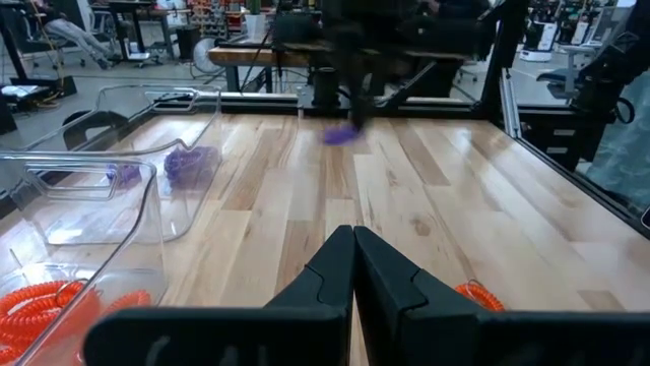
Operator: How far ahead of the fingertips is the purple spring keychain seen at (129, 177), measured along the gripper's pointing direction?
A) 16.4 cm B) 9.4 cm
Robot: A) 16.4 cm
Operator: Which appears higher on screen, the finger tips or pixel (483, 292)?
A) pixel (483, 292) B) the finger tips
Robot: B) the finger tips
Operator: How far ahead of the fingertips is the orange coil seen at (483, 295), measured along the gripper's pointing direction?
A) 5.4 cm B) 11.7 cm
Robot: B) 11.7 cm
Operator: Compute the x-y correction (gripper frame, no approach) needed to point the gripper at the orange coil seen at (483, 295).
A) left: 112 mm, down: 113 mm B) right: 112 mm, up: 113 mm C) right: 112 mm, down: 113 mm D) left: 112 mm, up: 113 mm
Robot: C) right: 112 mm, down: 113 mm
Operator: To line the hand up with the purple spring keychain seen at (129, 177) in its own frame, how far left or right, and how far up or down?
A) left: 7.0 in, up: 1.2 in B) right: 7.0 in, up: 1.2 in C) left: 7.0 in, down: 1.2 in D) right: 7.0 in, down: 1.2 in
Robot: C) left: 7.0 in, down: 1.2 in
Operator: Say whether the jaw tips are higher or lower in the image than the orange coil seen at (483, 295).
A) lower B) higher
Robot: B) higher
